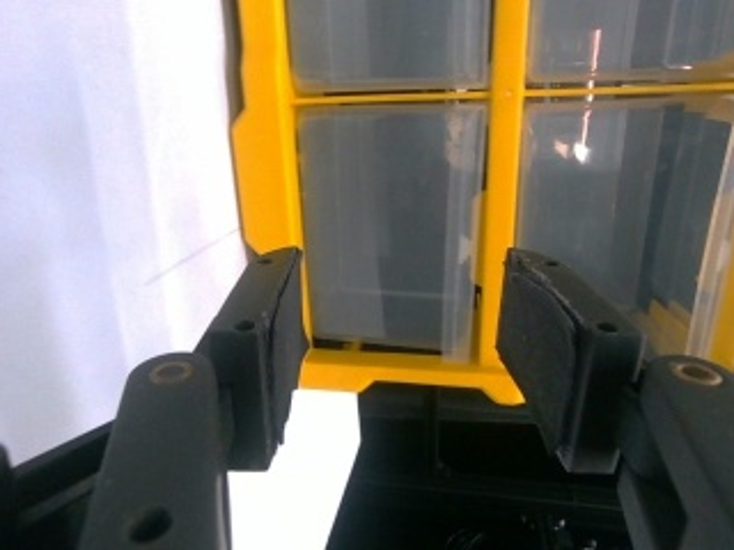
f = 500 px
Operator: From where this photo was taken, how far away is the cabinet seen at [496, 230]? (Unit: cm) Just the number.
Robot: 20.8
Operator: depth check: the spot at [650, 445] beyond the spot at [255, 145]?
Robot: No.
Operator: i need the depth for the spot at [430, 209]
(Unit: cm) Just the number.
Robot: 21.8
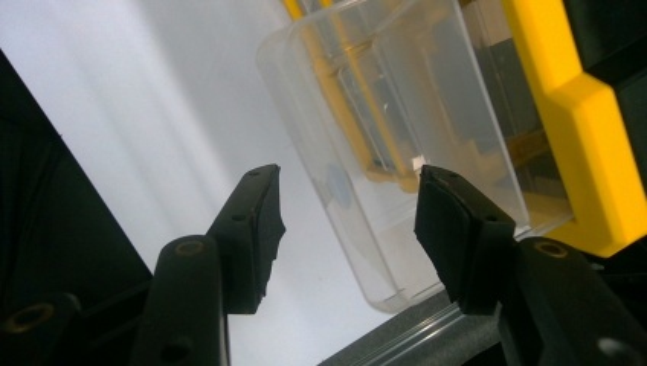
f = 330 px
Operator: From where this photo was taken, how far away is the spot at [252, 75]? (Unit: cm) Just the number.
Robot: 39.0
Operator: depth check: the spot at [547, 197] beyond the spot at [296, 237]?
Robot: No.
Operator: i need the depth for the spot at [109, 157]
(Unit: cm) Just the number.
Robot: 36.9
